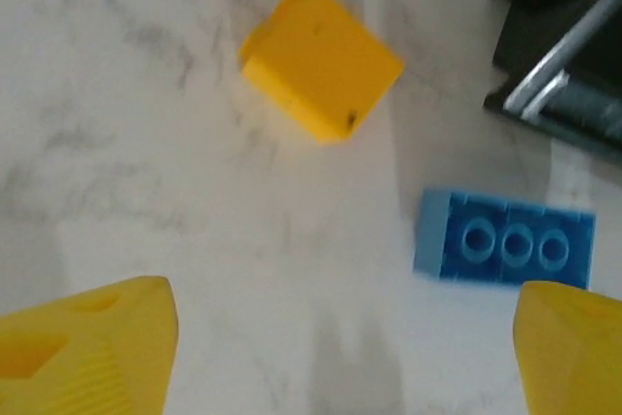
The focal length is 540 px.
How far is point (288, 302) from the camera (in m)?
0.190
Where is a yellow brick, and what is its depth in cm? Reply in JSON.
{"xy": [319, 64], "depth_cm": 16.5}
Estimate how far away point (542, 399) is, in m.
0.083
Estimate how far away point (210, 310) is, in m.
0.183
